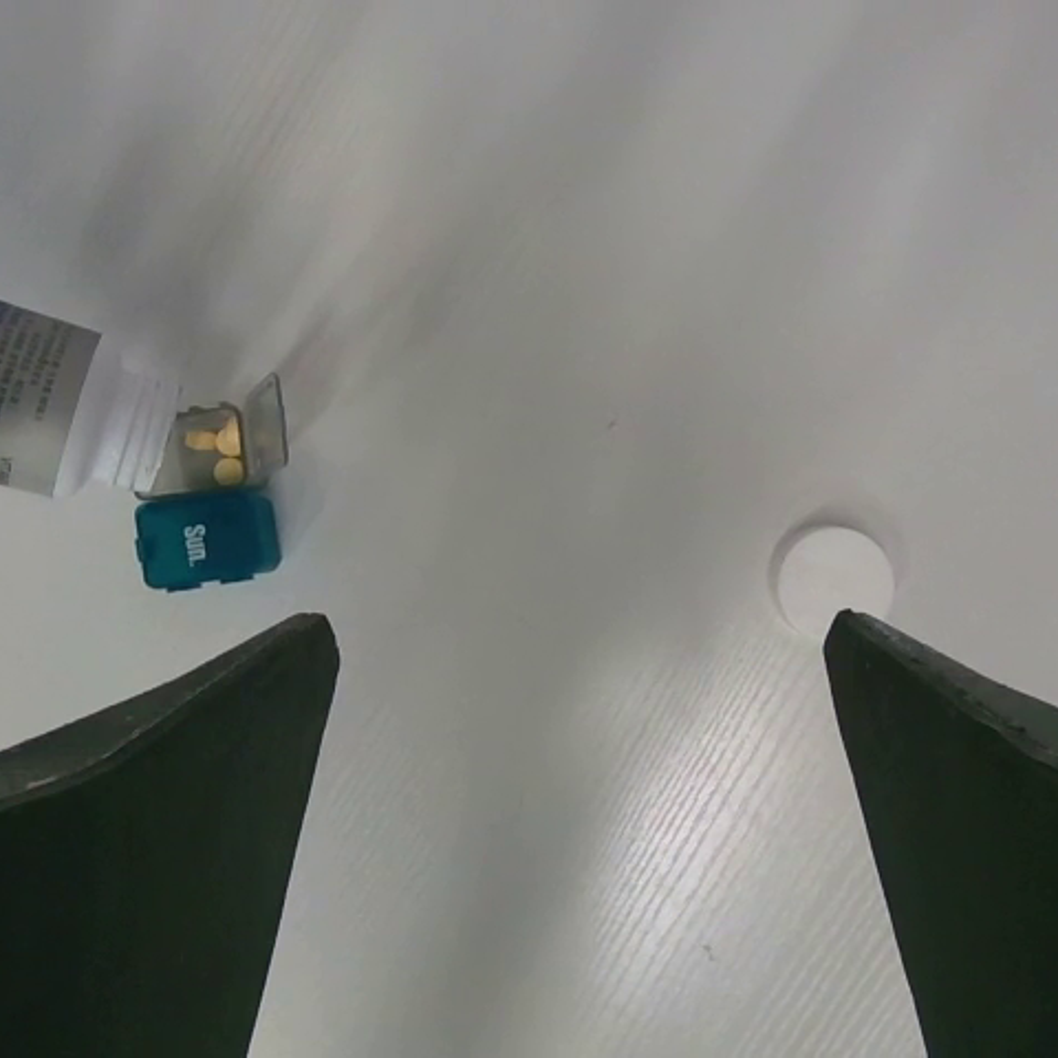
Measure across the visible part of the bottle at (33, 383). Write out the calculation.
True span: about 4.8 cm
Edges: (2, 484), (54, 318)
Span in pixels = sqrt((54 - 2)^2 + (484 - 318)^2) = 174 px
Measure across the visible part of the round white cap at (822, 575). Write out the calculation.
True span: about 4.1 cm
Edges: (770, 594), (887, 553)
Span in pixels = sqrt((887 - 770)^2 + (594 - 553)^2) = 124 px
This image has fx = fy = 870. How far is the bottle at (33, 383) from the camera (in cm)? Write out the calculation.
Distance from the camera = focal length * true span / span in pixels = 870 * 4.8 / 174 = 24.0 cm
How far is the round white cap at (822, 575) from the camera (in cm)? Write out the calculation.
Distance from the camera = focal length * true span / span in pixels = 870 * 4.1 / 124 = 28.8 cm
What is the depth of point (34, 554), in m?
0.30
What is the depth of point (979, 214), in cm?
29.2
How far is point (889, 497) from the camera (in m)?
0.29
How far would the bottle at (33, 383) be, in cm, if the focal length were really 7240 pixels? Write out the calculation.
Distance from the camera = focal length * true span / span in pixels = 7240 * 4.8 / 174 = 199.7 cm
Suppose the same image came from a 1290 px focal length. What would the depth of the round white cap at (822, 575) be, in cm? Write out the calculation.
Distance from the camera = focal length * true span / span in pixels = 1290 * 4.1 / 124 = 42.7 cm
